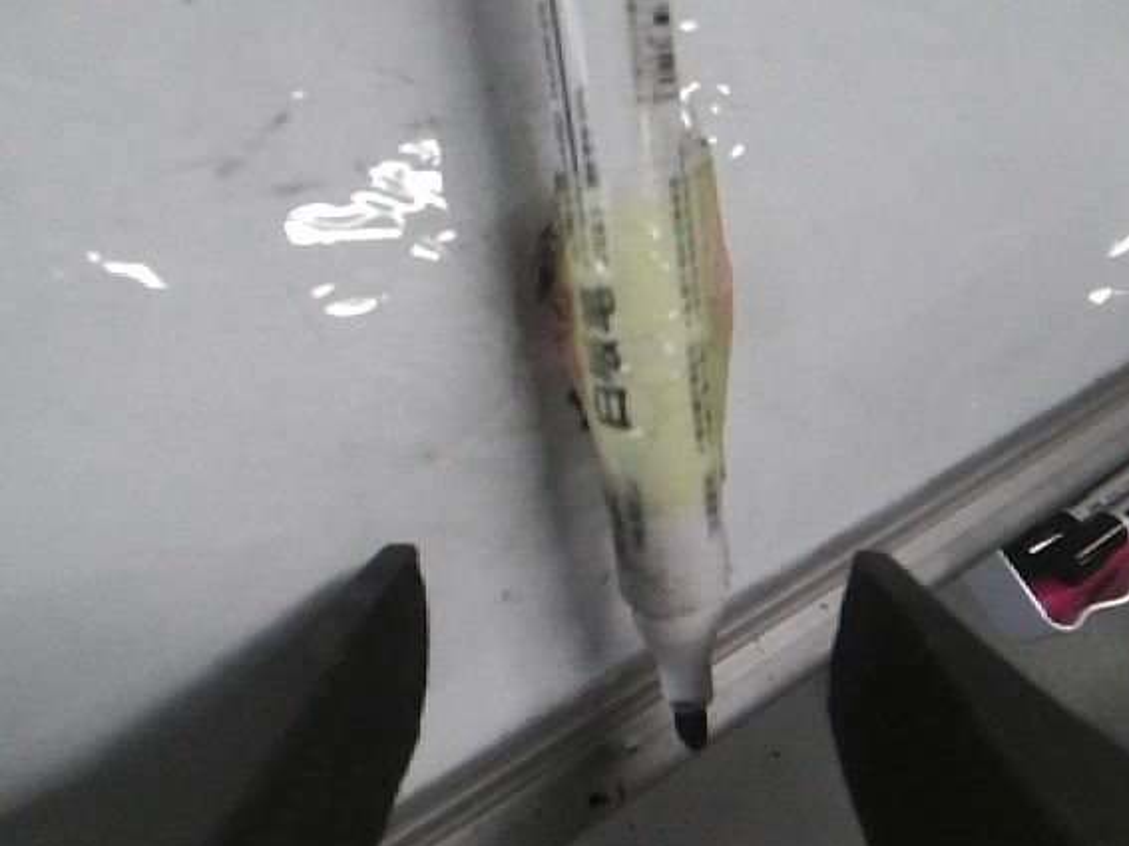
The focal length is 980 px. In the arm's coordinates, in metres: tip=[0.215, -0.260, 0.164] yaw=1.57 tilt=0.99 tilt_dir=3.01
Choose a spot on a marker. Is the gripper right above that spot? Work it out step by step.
Marker: at (650, 399)
Where the gripper would land: (579, 702)
Error right in the picture ≈ -0.001 m
Error up in the picture ≈ 0.024 m
Picture right, in the arm's axes = (cos(yaw), sin(yaw)) = (cos(1.57), sin(1.57)) = (0.001, 1.000)
Picture up, in the arm's axes = (-sin(yaw), cos(yaw)) = (-1.000, 0.001)
Move = error right × picture right + error up × picture up = -0.001 × (0.001, 1.000) + 0.024 × (-1.000, 0.001) = (-0.024, -0.001) m
Goal = tip + move = (0.215, -0.260) + (-0.024, -0.001) = (0.191, -0.261) m
Length of the move = √((-0.024)² + (-0.001)²) = 0.024 m
Lined up (within 0.02 m)? 0.024 ≥ 0.02, so no
